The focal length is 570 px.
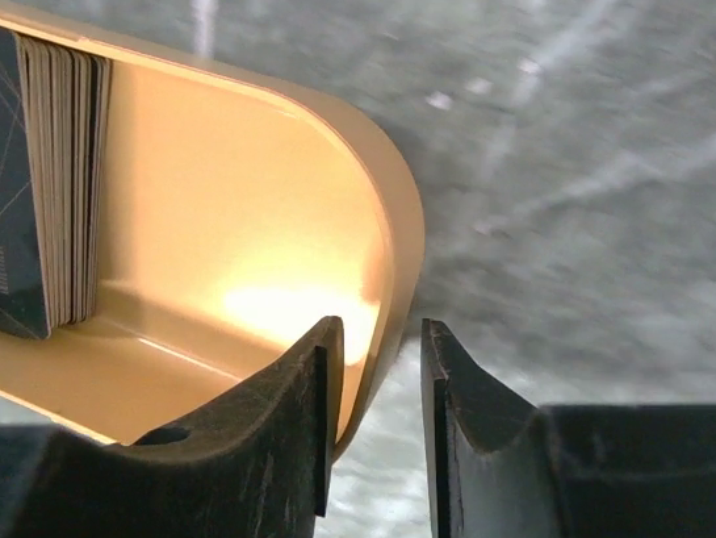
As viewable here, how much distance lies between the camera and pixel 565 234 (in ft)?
0.485

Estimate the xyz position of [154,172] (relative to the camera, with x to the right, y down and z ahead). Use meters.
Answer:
(-0.061, -0.029, 0.177)

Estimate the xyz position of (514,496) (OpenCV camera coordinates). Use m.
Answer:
(0.013, 0.018, 0.045)

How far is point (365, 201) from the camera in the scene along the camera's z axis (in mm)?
158

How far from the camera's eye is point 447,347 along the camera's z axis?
0.395 feet

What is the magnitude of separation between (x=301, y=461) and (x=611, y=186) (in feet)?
0.333

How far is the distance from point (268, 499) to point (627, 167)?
0.116 m

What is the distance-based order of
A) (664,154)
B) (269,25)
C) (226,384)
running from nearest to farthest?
(664,154) → (269,25) → (226,384)

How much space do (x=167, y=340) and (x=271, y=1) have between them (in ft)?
0.358

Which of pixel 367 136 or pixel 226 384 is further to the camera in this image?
pixel 226 384

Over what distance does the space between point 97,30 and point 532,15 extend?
11.6 centimetres

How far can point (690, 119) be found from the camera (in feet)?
0.429

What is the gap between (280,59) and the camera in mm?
160

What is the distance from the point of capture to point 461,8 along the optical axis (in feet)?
0.463

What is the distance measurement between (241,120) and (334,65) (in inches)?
1.22

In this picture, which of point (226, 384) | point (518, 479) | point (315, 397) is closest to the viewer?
point (518, 479)

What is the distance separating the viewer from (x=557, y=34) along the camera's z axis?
136 millimetres

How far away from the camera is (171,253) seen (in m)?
0.183

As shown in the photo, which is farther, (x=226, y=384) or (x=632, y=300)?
(x=226, y=384)

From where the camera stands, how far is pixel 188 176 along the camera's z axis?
17.4 centimetres

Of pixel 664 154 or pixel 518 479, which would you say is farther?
pixel 664 154

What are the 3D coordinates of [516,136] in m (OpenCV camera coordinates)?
(0.041, -0.035, 0.145)
